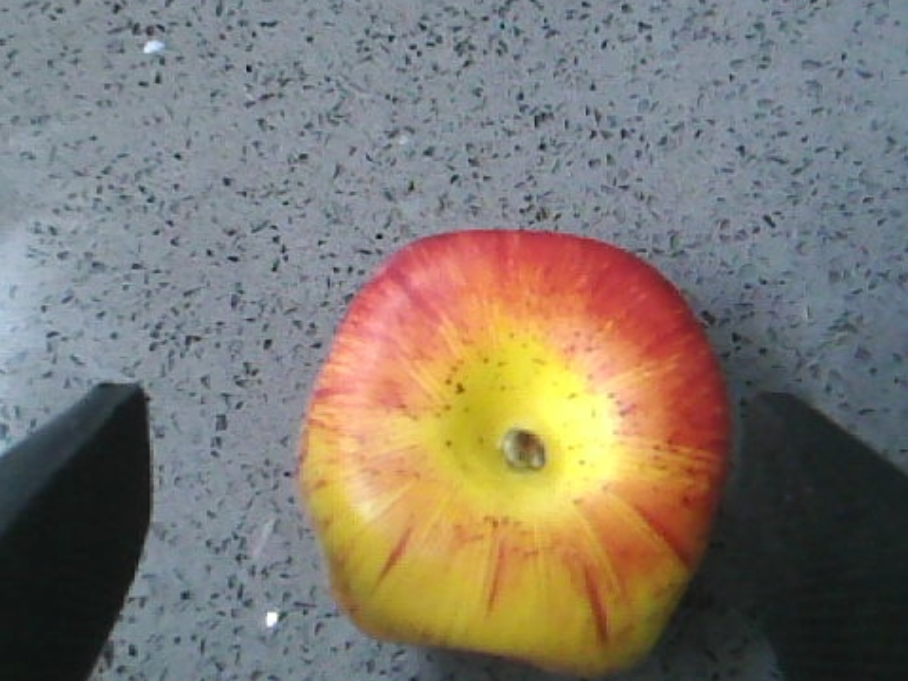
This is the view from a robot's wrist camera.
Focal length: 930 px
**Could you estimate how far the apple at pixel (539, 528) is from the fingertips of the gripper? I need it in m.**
Estimated at 0.015 m.

